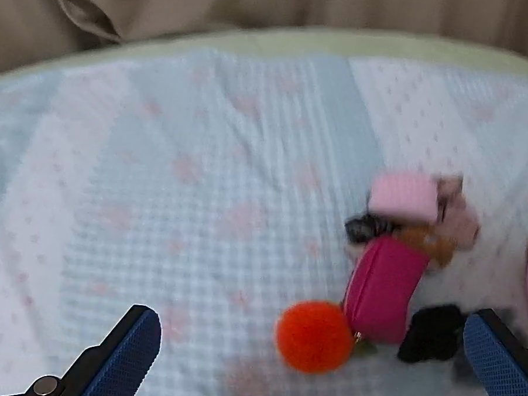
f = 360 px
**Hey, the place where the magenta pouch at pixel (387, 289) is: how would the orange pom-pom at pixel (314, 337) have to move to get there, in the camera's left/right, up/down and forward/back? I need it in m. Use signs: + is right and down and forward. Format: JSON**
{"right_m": 0.069, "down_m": -0.039, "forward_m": 0.020}

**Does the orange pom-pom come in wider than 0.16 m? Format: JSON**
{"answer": false}

